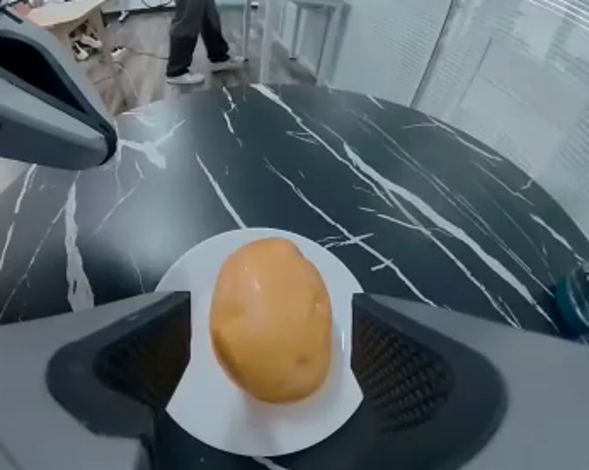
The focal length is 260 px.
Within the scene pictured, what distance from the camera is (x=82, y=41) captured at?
178.2 centimetres

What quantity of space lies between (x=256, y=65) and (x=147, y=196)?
7.871 ft

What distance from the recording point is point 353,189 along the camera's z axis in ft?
0.890

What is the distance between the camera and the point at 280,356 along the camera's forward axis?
0.375 ft

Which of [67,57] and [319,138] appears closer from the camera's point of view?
[67,57]

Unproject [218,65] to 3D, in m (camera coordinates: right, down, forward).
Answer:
(-0.666, -1.470, 1.870)

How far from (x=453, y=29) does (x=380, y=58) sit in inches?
21.65

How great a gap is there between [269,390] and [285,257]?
0.208 ft

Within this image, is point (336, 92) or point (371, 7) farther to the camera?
point (371, 7)

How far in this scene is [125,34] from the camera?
7.265 ft

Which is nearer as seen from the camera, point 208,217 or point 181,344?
point 181,344

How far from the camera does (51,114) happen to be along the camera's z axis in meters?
0.080

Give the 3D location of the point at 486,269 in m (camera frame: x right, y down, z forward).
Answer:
(0.194, 0.044, 0.238)

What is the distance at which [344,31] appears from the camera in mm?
1487

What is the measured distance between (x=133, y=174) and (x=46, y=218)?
9.9 cm

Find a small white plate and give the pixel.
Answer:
(242, 421)

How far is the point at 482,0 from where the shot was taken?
2.076 feet

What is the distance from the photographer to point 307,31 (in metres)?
1.866
